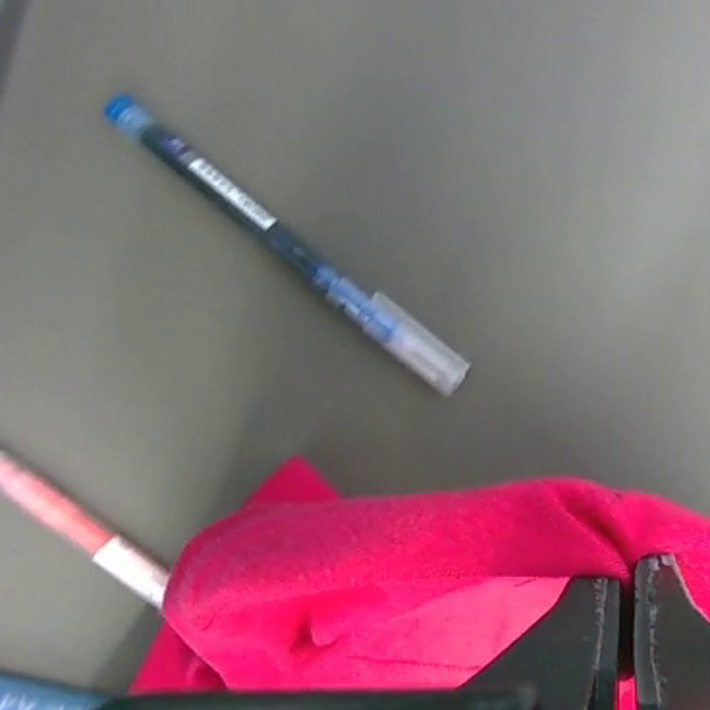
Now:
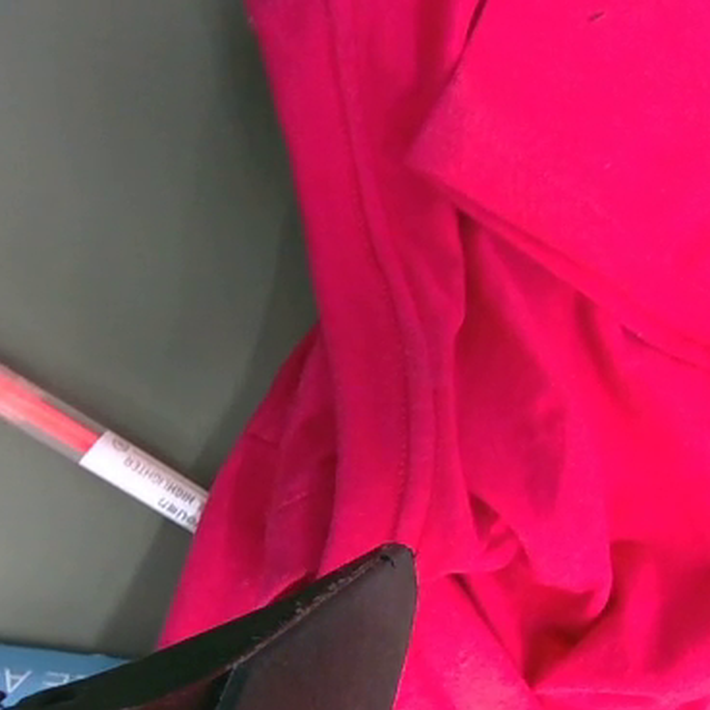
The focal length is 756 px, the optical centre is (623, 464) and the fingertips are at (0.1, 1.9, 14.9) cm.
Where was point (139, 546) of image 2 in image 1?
[129, 622]
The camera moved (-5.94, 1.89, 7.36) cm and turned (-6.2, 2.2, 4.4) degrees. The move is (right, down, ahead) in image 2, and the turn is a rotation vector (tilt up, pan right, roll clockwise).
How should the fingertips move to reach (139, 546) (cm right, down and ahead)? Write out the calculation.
Match in image 1: (129, 622)
Lens distortion: small, but the point shifts too little to triangulate reliably
Depth ≈ 18.7 cm
Right of the camera = (x - centre x) * depth / focal length = (139 - 623) * 18.7 / 756 = -12.0 cm
Down from the camera = (y - centre y) * depth / focal length = (546 - 464) * 18.7 / 756 = 2.0 cm
From the fingertips = (right, down, depth) - fingertips = (-12.0, 2.0, 18.7) - (0.1, 1.9, 14.9) = (-12.1, 0.1, 3.8) cm
Is that point where the fingertips would close? no
